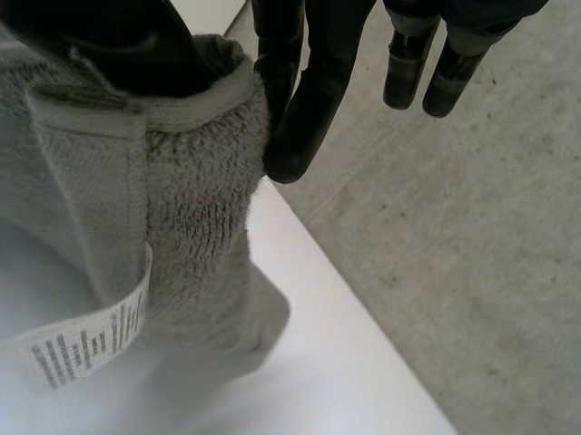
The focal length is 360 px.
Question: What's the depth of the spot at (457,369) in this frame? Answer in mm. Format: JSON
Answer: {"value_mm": 565}

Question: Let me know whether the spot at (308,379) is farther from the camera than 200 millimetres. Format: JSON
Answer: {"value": true}

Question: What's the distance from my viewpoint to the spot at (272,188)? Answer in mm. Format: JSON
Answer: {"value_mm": 805}

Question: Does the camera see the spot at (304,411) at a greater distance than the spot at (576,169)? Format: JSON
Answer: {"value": false}

